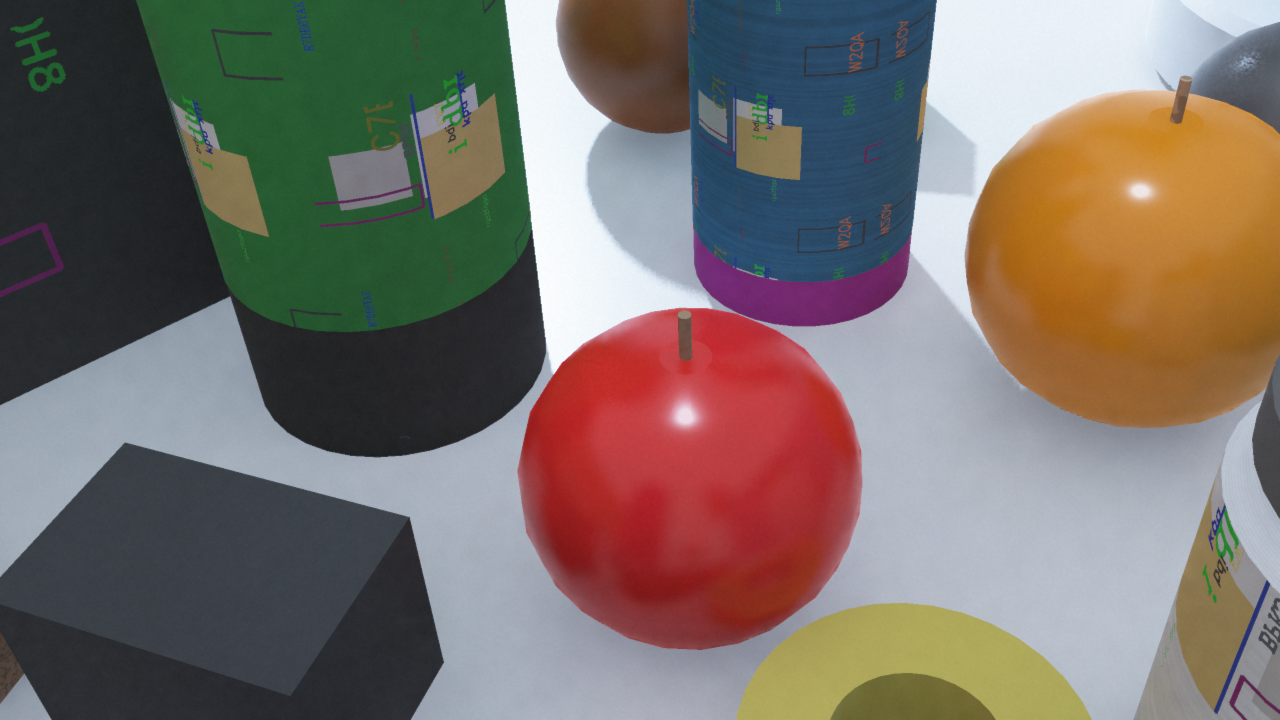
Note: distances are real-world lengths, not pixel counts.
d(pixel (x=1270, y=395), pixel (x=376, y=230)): 17.7 centimetres
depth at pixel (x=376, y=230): 28.3 centimetres
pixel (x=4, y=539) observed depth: 31.1 centimetres
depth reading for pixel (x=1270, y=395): 18.5 centimetres
